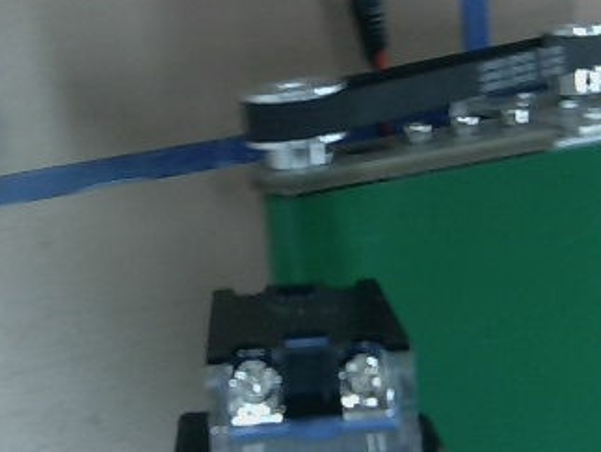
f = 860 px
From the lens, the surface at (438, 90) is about 238 mm away.
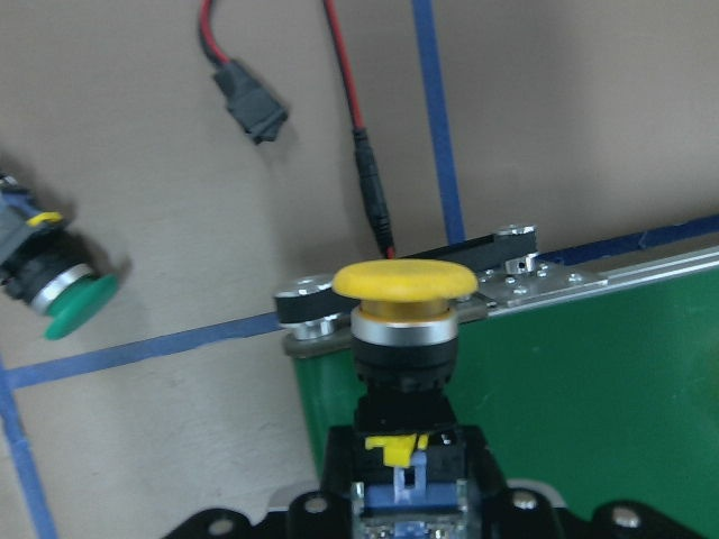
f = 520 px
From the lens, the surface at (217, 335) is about 266 mm away.
